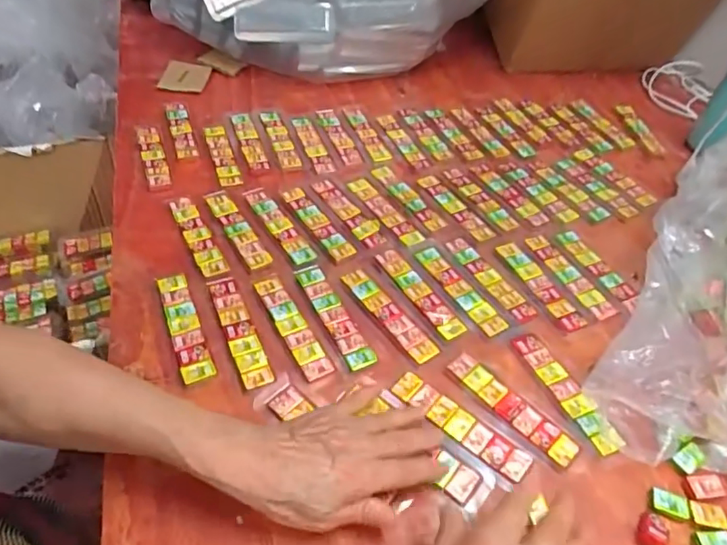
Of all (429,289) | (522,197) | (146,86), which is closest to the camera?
(429,289)

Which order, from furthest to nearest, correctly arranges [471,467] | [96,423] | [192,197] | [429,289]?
[192,197] > [429,289] > [471,467] > [96,423]

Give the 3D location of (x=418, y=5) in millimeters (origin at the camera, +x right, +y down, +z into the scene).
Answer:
(76, -370, 730)

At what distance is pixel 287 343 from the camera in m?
0.46

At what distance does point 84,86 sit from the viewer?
1052 millimetres

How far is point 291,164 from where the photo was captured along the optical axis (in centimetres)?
63.6

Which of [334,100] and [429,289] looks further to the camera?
[334,100]

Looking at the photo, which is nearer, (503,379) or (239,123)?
(503,379)

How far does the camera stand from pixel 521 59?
2.808 ft

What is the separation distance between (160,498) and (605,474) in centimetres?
33.4

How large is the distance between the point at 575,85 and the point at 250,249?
2.139ft

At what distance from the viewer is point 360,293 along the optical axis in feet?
1.67

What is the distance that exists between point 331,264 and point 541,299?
0.702ft

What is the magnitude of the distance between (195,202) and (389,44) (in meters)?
0.38

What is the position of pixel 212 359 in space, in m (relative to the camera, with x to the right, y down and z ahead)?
(-0.129, 0.074, 0.442)

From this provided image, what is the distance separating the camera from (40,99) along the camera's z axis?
1.02 meters

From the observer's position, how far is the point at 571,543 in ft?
1.07

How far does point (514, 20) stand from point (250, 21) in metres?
0.40

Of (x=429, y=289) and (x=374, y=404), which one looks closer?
(x=374, y=404)

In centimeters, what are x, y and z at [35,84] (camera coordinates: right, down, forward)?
(-67.0, -38.3, 105.2)

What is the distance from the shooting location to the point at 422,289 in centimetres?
52.0

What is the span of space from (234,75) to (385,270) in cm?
42.2

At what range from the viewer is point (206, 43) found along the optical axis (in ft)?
2.53
